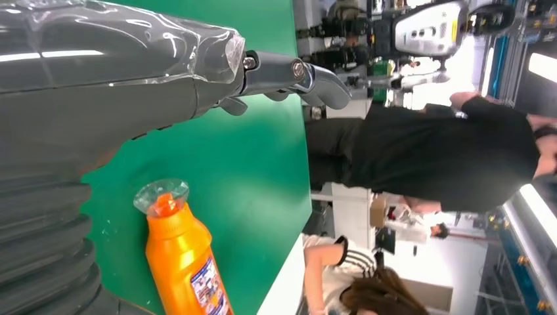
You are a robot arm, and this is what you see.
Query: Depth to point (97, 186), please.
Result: It's about 30.7 centimetres away.
